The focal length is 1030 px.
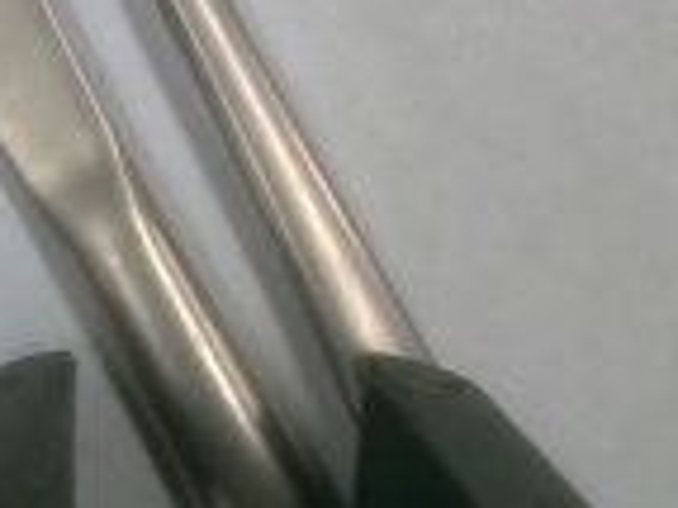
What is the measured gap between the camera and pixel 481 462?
7.7 cm

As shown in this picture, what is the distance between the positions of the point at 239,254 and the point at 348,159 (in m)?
0.016

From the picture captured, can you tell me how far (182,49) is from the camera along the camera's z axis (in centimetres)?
11.2

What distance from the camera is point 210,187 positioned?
11.2 cm

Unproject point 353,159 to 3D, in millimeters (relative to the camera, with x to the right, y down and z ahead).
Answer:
(1, -10, 116)

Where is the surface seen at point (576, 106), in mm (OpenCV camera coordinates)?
(25, -16, 123)

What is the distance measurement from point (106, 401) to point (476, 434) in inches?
1.73

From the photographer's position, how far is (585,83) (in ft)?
0.404

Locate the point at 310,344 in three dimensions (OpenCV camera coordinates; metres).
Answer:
(-0.003, 0.010, 0.114)

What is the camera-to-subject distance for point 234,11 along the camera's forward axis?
114 millimetres

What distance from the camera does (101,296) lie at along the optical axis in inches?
4.26

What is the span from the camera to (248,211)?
11.3 centimetres

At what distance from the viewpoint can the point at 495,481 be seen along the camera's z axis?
75mm

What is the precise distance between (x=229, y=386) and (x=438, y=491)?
0.039 m

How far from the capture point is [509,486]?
0.245 ft

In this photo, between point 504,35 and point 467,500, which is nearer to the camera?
point 467,500

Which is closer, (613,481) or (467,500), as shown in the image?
(467,500)

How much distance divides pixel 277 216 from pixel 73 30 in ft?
0.096

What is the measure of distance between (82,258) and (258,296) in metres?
0.019
